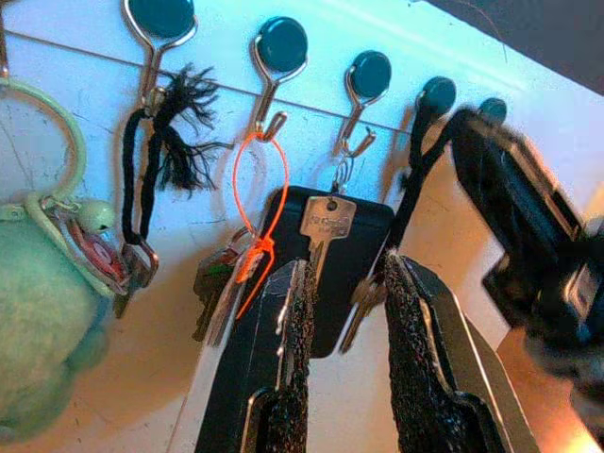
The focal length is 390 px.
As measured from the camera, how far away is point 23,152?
0.12 meters

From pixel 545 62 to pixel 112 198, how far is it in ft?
0.77

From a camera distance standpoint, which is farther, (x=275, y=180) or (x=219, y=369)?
(x=275, y=180)

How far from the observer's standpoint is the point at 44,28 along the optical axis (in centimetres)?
11.2

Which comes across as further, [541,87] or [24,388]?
[541,87]

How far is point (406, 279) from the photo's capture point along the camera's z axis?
91mm

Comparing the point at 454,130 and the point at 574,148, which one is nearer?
the point at 454,130

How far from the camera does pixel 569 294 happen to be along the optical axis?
141 mm

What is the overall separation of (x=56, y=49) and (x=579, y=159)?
315 millimetres

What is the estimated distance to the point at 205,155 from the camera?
0.15 m

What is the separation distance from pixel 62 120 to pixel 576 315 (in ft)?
0.63

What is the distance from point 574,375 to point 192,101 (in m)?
0.19

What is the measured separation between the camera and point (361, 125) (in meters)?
0.18

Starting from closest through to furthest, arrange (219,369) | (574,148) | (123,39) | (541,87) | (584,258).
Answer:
1. (219,369)
2. (123,39)
3. (584,258)
4. (541,87)
5. (574,148)

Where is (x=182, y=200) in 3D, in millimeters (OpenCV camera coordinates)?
(-49, -10, 154)

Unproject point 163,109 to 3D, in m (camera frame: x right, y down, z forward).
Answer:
(-0.049, -0.040, 0.133)

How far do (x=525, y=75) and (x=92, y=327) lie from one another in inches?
9.93

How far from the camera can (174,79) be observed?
131mm

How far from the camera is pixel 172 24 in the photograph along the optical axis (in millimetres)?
121

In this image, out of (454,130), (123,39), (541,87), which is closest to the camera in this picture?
(123,39)

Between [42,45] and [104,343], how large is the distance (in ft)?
0.38

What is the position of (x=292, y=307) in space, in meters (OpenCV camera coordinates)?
(-0.003, 0.018, 0.087)

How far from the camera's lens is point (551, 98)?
0.23 m
